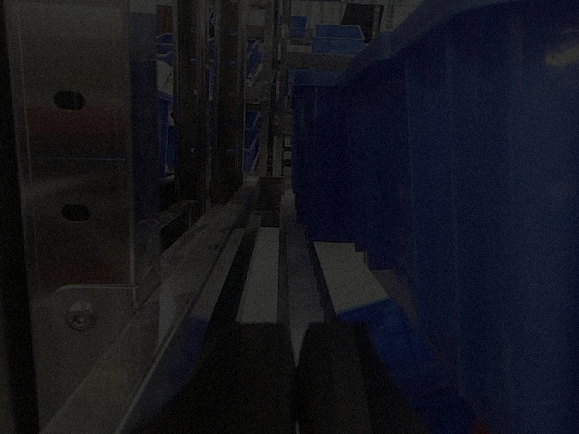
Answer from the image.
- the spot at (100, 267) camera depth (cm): 25.1
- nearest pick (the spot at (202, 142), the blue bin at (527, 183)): blue bin at (527, 183)
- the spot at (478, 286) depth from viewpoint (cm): 21.5
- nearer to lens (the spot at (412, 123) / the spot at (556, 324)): spot at (556, 324)
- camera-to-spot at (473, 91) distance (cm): 19.6
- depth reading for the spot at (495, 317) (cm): 20.6
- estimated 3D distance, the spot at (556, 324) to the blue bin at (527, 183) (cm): 5.2
